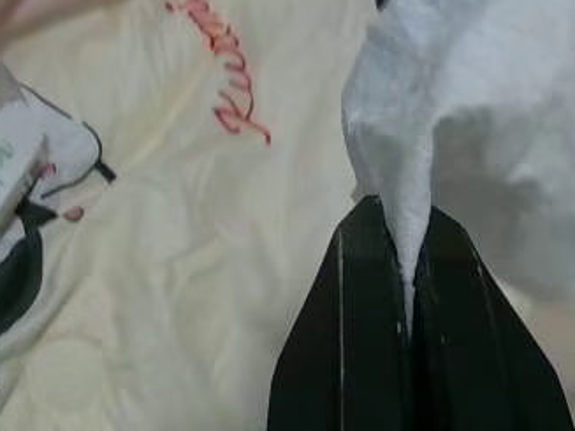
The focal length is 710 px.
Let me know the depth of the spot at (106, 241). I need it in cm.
40.9 cm

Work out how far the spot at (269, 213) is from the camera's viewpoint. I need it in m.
0.436 m

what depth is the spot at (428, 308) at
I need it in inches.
3.1 in

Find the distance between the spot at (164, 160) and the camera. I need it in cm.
43.9 cm

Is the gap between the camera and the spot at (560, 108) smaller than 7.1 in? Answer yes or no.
yes

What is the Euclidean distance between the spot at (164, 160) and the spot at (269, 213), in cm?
7.2 cm

